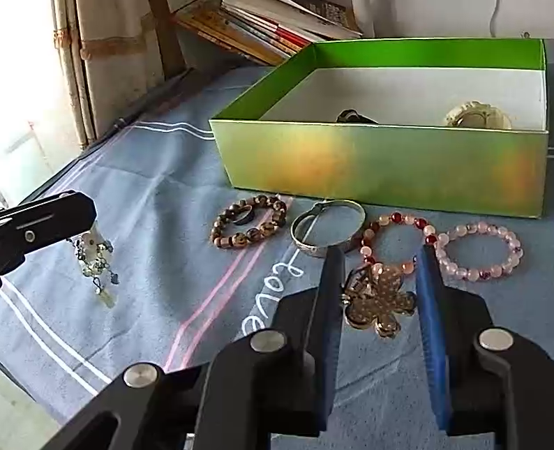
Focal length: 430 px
From this vantage point, how far off is pixel 532,310 in millimeters? Format: JSON Answer: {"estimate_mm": 218}
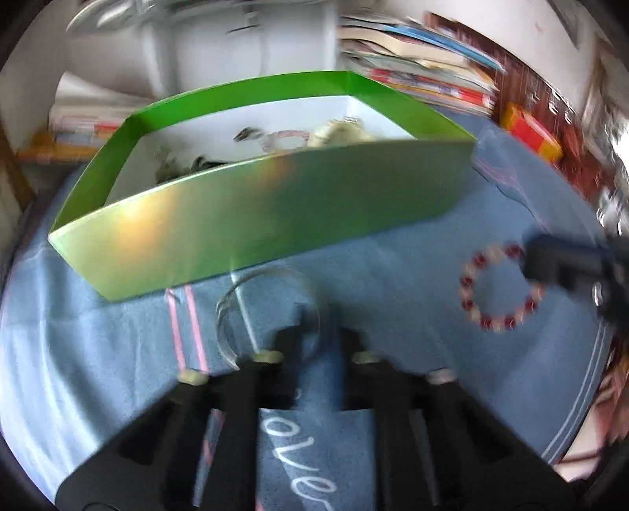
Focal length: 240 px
From this vantage point, how far off is pixel 429,363 in millimeters? Format: JSON Answer: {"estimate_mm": 113}
